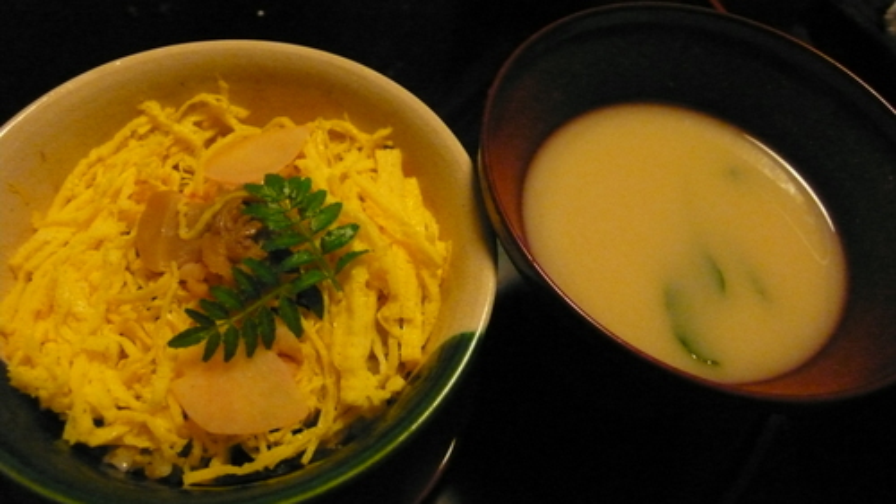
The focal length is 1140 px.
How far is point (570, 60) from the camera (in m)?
0.319
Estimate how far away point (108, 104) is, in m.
0.308
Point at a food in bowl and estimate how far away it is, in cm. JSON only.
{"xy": [685, 239], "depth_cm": 30.6}
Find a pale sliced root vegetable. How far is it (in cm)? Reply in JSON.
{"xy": [239, 393], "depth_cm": 26.5}
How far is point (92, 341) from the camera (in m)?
0.271
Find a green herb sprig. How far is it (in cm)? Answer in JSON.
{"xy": [275, 271], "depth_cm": 27.3}
